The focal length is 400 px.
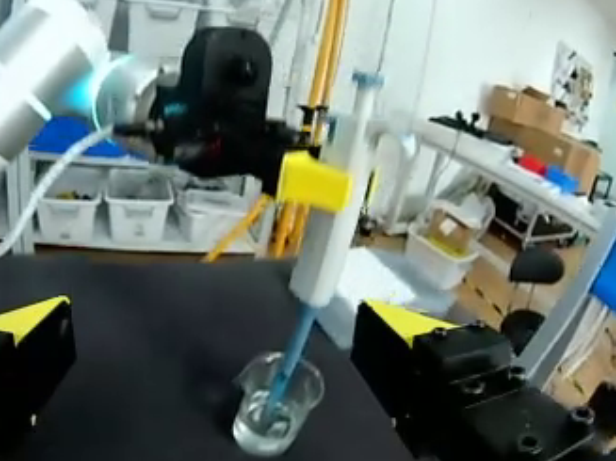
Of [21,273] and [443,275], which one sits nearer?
[21,273]

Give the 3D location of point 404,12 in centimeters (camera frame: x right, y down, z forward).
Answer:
(72.3, -142.2, 235.8)

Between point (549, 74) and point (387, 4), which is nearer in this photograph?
point (387, 4)

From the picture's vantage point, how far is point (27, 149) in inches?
50.49

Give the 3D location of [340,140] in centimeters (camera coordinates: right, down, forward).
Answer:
(1.9, -5.0, 21.8)

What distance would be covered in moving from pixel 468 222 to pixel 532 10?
2429mm

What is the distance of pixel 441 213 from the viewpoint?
2275 mm

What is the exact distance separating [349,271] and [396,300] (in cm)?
7.6

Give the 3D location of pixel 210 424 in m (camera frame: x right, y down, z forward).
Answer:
(-0.081, 0.188, 0.339)

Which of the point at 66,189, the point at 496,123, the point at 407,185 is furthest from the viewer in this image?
the point at 496,123

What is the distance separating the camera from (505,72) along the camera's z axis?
3071mm

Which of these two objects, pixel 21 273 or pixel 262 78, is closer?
pixel 262 78

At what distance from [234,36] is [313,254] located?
158 mm

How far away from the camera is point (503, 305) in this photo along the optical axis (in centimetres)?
223.2

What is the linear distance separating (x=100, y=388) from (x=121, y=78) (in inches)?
11.88

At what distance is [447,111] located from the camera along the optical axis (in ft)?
9.610

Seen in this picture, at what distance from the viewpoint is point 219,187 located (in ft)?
7.166

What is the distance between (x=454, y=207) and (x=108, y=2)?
8.698ft

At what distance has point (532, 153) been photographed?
111.66 inches

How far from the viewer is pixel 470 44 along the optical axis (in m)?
2.743

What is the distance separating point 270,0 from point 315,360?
1.307m

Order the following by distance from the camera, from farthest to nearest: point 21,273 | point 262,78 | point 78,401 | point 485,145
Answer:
point 485,145 > point 21,273 > point 78,401 > point 262,78

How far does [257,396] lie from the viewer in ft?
0.968
